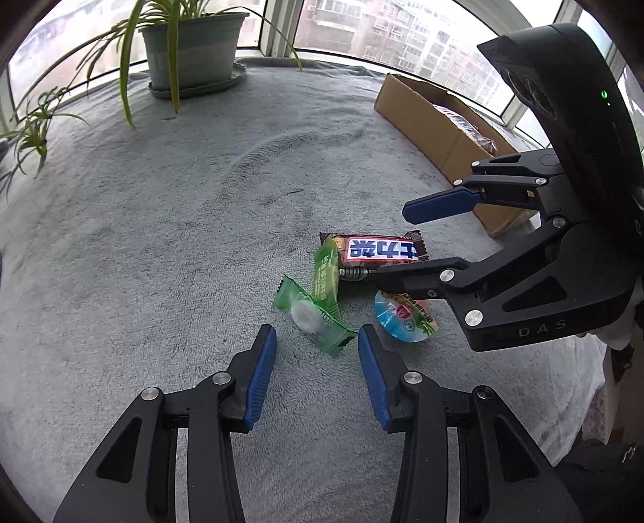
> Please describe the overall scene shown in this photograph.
A soft grey cloth covers a surface beside large windows, through which buildings are visible. Several wrapped snacks lie in the middle of the cloth, with a potted plant and a cardboard box farther back. Black gripper jaws with blue pads extend into view from the bottom edge, and another black gripping device reaches in from the right.
> Compute the depth of the green wrappers at (324,273) in camera coordinates.
13.4 cm
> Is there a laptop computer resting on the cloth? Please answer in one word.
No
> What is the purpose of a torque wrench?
A torque wrench is used to tighten a fastener to a specified torque.
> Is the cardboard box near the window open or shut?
The cardboard box is open at the top.
